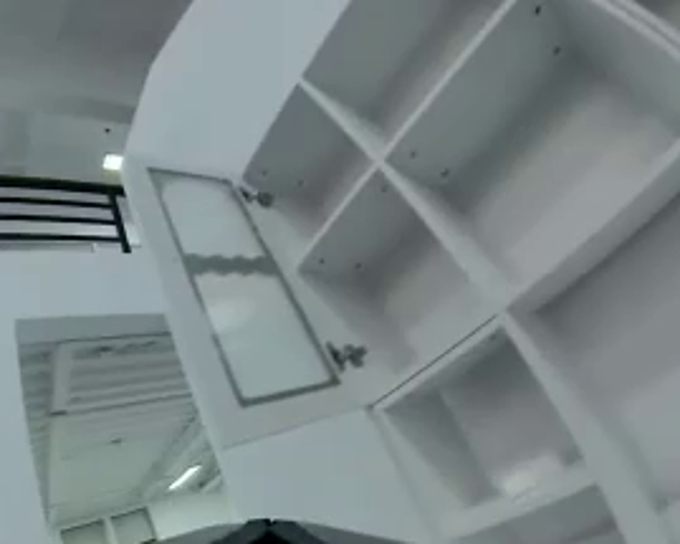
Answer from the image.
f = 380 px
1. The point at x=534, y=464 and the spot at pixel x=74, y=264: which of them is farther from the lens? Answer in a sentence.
My answer is the spot at pixel x=74, y=264.
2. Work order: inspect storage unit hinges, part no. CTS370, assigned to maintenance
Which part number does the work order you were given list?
CTS370
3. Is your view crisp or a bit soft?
A bit soft and blurry
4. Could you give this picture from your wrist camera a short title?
Empty white cabinet, door open
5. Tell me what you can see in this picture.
I see a tilted view of a white cabinet with empty compartments and an open glass-paneled door, with black railings and ceiling lights in the background.
